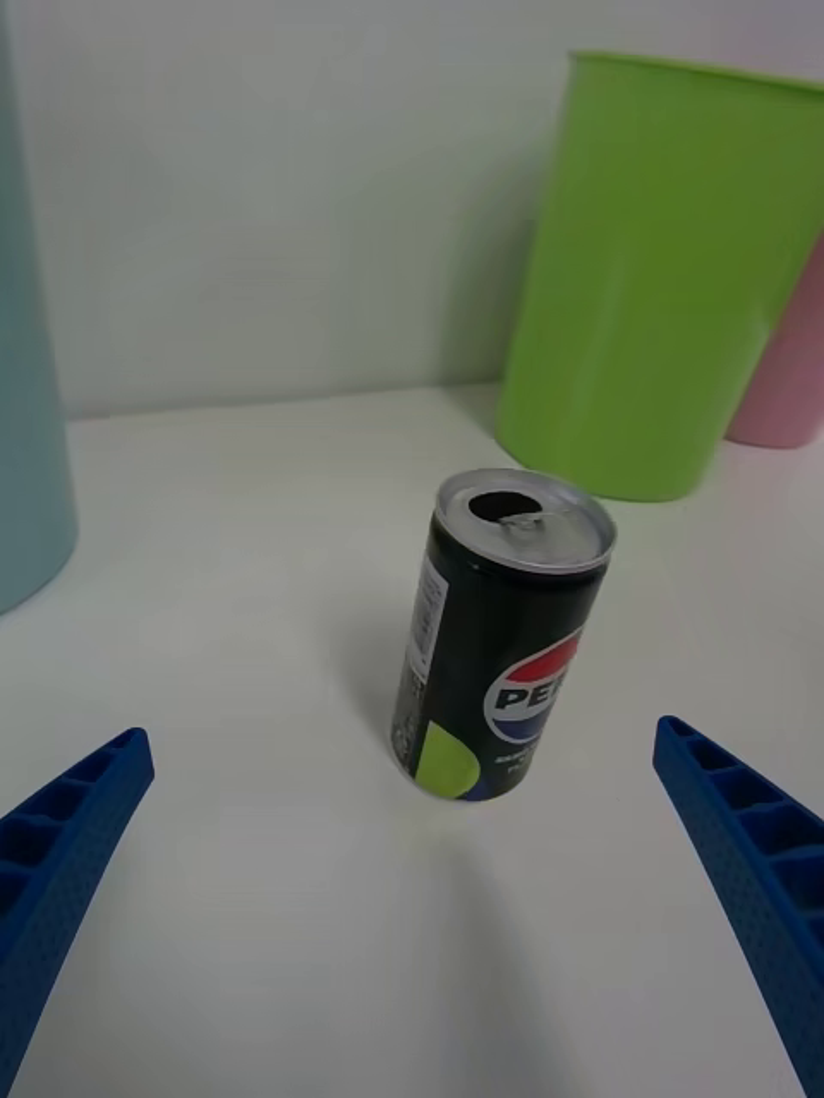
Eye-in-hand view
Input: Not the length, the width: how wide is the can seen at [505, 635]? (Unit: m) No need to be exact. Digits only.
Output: 0.05
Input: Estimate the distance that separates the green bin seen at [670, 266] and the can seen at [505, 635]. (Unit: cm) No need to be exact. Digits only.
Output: 26
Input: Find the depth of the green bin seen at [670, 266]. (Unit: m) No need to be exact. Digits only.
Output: 0.35
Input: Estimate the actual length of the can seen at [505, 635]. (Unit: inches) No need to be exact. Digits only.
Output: 4
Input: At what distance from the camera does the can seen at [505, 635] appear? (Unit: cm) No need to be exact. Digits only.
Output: 19
